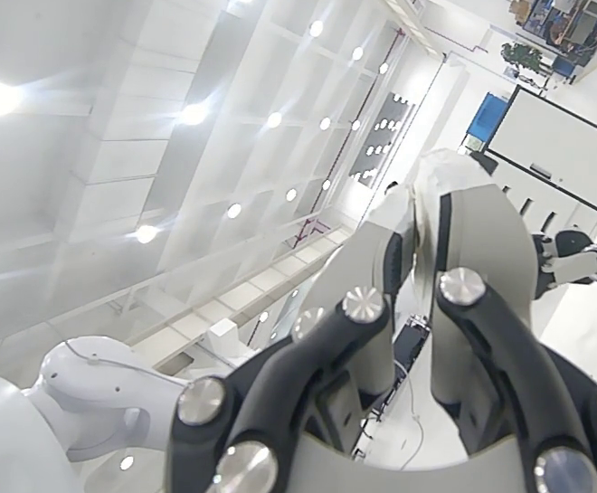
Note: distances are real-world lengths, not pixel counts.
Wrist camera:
Q: Measure the straight-line distance from the spot at x=490, y=271 to the spot at x=370, y=131.
A: 596 cm
Q: When you look at this picture and think about how far things are from the camera, which would you say is nearer, the spot at x=517, y=348 or the spot at x=370, y=131?
A: the spot at x=517, y=348
Q: How far does the spot at x=364, y=167 lie from the point of view of this shot?
A: 588 cm
Q: Is the camera more than 1000 cm away from the spot at x=399, y=59? True or false?
A: false
Q: Tell me how far into the scene the spot at x=490, y=271 sits, measured from the camera.
A: 10 cm
